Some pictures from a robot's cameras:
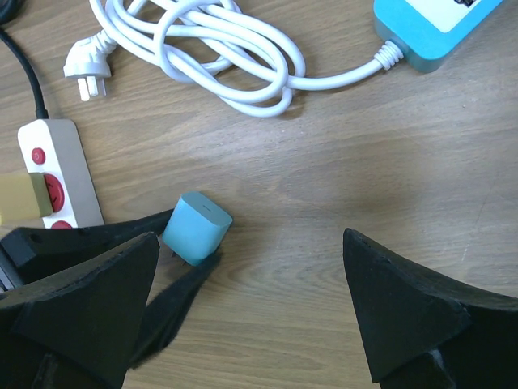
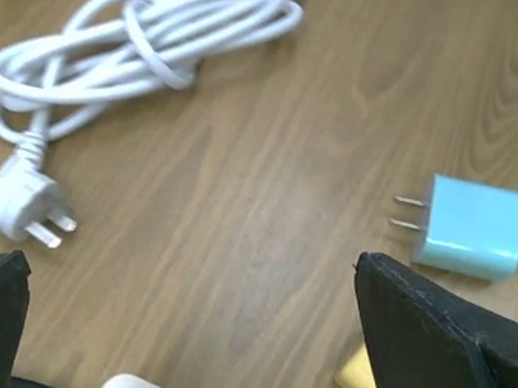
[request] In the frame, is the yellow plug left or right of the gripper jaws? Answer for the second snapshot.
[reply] right
